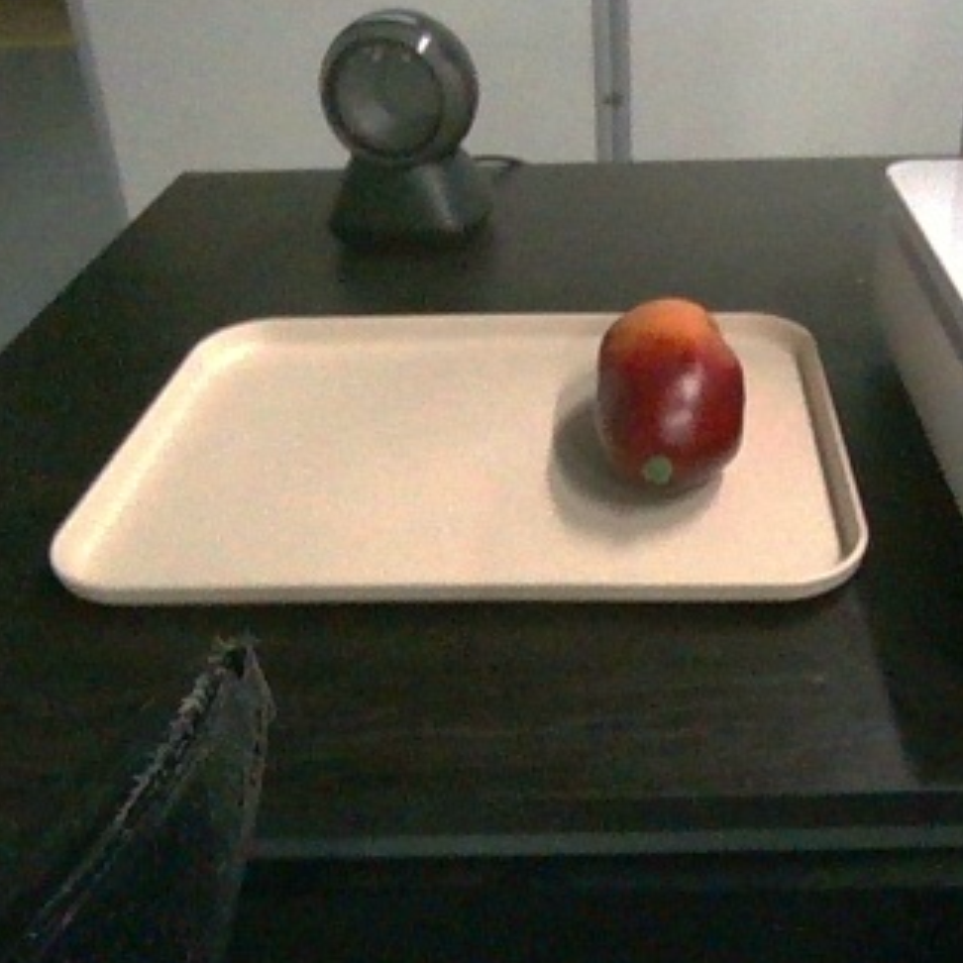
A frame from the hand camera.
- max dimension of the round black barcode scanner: 13.8 cm
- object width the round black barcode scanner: 8.1 cm
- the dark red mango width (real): 5.9 cm
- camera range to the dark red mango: 45.7 cm
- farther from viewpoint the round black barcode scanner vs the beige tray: the round black barcode scanner
